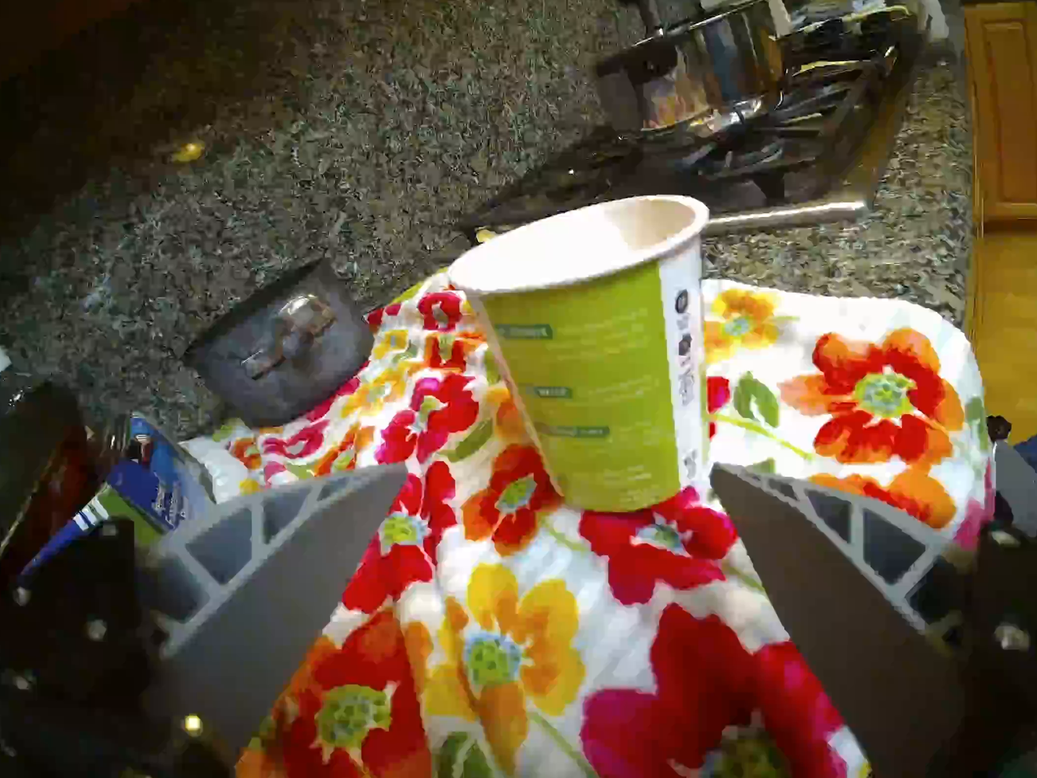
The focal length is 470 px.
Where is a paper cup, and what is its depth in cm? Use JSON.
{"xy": [599, 354], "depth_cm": 13.4}
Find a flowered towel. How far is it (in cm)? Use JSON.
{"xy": [541, 634], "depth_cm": 15.0}
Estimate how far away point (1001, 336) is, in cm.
111.0
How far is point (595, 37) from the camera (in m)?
0.905
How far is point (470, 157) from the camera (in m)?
0.733
